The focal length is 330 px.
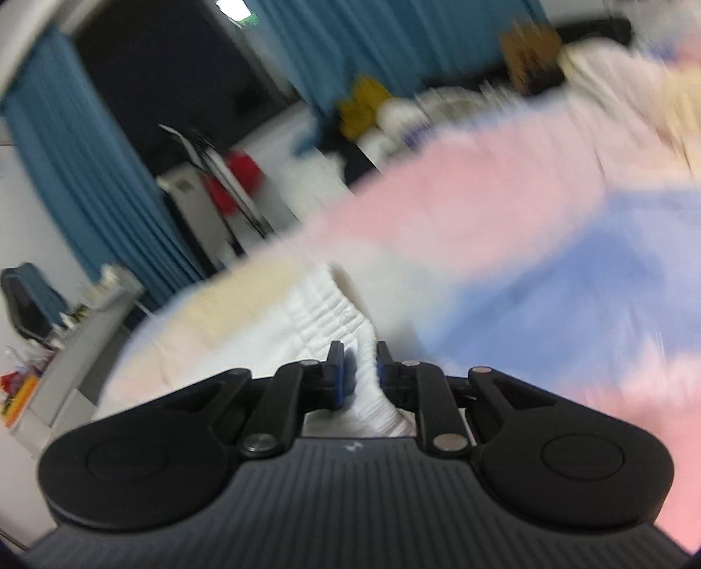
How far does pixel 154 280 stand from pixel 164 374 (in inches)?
59.88

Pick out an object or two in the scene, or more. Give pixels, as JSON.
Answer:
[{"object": "elastic waistband", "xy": [324, 302]}]

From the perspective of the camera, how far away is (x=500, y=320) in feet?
0.85

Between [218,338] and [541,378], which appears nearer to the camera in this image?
[541,378]

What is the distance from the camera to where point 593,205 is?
288 mm

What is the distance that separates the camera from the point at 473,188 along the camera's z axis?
41.2 cm

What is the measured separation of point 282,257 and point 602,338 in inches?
19.26

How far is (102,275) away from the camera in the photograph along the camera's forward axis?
1619mm

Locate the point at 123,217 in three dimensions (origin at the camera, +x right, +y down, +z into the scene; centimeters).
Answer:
(-137.4, -34.6, 154.0)

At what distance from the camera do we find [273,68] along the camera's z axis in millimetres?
1477

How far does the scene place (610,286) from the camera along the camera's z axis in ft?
0.71

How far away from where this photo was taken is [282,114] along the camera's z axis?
1471 millimetres

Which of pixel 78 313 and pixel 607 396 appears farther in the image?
pixel 78 313

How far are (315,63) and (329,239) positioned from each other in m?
1.20

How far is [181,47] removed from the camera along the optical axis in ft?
4.38

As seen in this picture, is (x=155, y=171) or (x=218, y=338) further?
(x=155, y=171)

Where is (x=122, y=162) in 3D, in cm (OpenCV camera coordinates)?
(-133.4, -64.6, 141.6)

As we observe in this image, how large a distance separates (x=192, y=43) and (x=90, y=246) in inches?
54.36
